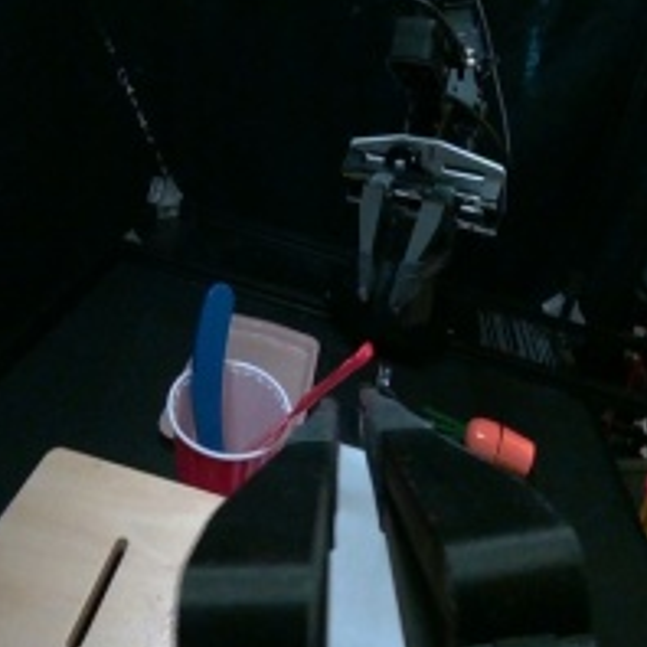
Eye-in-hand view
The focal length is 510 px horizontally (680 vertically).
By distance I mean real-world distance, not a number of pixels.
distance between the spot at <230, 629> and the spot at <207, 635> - 0.3 cm
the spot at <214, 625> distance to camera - 6.9 cm
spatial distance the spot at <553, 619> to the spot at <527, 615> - 0.4 cm
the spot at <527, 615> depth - 6.9 cm
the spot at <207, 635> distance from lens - 6.9 cm
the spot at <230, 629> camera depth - 6.9 cm
